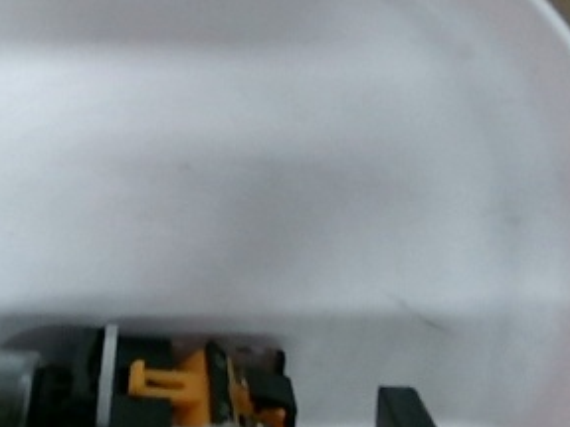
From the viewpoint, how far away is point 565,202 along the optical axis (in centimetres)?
15.3

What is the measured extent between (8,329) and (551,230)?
0.113 m

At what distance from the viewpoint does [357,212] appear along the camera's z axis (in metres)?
0.158

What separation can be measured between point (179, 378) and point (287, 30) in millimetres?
71

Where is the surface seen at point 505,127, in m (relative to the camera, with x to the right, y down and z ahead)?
(0.042, -0.017, 0.149)

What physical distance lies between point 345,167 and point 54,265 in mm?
63

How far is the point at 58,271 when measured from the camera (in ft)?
0.518

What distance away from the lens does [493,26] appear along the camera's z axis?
13.4 centimetres

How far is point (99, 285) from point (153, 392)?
1.00 inches

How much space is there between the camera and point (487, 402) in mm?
175

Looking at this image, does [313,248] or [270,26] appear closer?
[270,26]

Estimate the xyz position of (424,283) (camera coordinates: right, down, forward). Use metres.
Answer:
(0.029, 0.014, 0.165)

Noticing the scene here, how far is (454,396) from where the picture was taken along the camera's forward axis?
6.94 inches

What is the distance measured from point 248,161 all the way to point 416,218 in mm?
36

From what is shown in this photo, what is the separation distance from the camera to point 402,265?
0.164m

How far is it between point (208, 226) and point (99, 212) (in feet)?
0.073

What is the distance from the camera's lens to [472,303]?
0.168 meters

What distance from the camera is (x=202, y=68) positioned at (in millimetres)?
142

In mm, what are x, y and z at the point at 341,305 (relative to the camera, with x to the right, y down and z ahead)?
(11, 19, 167)

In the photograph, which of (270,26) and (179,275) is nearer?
(270,26)

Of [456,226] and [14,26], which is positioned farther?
[456,226]
